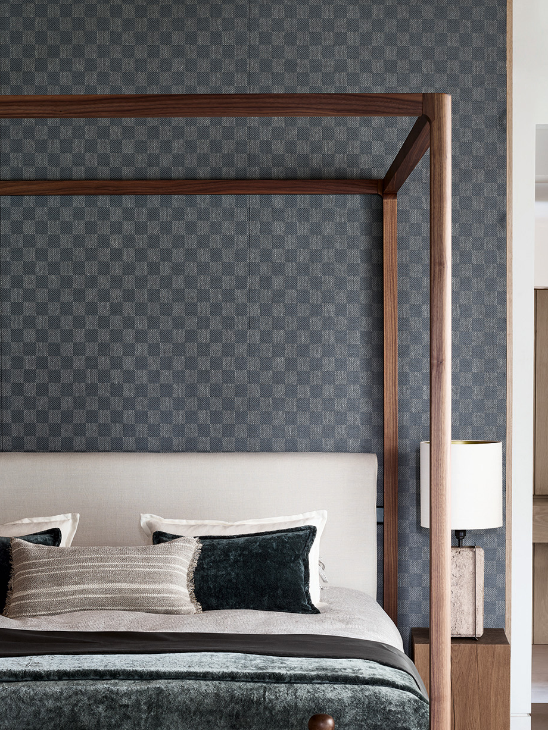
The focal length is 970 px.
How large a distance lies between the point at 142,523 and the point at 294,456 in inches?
27.8

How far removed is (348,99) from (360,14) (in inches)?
76.8

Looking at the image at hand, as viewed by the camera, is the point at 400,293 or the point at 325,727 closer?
the point at 325,727

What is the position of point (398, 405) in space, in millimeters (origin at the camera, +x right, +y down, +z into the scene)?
(543, 178, 4220)

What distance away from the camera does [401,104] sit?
99.8 inches

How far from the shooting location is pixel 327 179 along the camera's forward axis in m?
4.22

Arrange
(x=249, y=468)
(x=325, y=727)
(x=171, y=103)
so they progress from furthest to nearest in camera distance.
(x=249, y=468) > (x=171, y=103) > (x=325, y=727)

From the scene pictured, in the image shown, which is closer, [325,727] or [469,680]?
[325,727]

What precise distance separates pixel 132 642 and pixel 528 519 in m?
2.07

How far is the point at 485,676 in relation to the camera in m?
3.73

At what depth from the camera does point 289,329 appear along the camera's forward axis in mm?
4228

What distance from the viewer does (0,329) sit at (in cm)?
422

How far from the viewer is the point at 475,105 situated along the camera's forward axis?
4258 millimetres

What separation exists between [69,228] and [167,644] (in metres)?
2.06

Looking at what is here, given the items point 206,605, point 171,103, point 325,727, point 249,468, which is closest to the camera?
point 325,727

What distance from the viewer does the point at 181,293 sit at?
167 inches

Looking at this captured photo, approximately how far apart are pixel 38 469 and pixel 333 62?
7.12 ft

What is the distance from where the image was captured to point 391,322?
4.16 meters

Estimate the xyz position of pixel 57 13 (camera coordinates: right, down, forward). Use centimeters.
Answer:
(-94, -153, 425)

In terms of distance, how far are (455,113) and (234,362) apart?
144cm

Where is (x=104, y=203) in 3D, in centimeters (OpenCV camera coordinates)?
(-74, -70, 422)

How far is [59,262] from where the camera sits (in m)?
4.22
